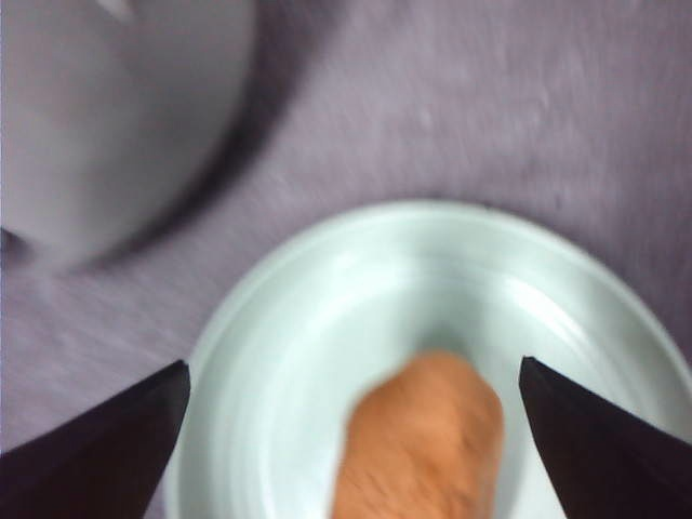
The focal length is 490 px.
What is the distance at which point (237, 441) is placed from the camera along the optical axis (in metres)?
0.21

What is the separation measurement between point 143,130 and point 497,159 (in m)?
0.15

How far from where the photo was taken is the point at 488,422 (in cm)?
15.4

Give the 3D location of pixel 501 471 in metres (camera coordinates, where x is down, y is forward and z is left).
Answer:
(0.082, 0.189, -0.056)

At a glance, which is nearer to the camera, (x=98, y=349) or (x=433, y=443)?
(x=433, y=443)

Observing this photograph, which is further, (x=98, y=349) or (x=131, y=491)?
(x=98, y=349)

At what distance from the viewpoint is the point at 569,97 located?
0.22m

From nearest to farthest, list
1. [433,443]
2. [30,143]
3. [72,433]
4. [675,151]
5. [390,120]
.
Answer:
1. [72,433]
2. [433,443]
3. [30,143]
4. [675,151]
5. [390,120]

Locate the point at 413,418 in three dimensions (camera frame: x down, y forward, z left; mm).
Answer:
(49, 148, -18)

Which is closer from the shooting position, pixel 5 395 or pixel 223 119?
pixel 223 119

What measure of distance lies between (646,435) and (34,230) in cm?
21.9

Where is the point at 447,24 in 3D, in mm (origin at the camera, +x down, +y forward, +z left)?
(-118, 248, -46)

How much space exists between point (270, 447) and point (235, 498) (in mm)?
24

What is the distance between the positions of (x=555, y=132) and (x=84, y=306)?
0.25 metres

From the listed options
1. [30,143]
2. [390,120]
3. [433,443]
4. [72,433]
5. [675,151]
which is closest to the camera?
[72,433]

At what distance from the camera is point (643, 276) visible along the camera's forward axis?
0.642 feet

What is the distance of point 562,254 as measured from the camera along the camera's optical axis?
18.2 centimetres

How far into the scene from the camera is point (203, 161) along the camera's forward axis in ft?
0.76

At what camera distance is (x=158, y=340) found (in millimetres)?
246

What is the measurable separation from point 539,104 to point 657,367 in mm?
123

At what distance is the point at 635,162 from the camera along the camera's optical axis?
207 millimetres

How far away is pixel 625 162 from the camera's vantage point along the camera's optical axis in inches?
8.21

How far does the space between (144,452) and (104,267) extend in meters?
0.20
